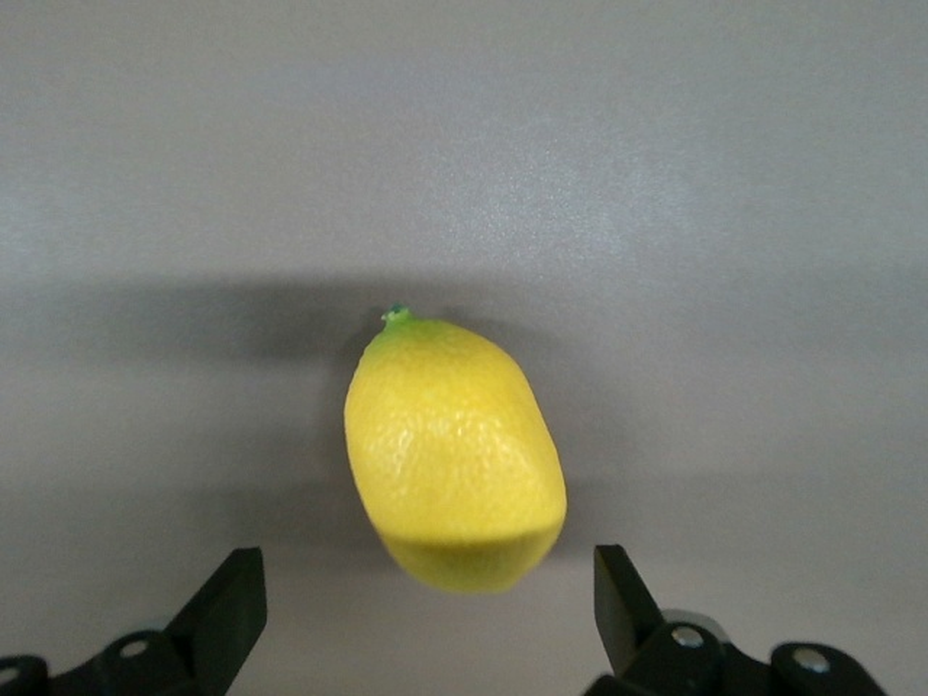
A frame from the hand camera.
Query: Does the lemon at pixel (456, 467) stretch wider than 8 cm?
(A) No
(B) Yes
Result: A
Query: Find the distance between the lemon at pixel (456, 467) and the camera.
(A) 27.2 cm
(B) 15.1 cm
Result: B
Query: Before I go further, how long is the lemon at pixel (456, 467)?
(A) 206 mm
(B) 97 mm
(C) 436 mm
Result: B
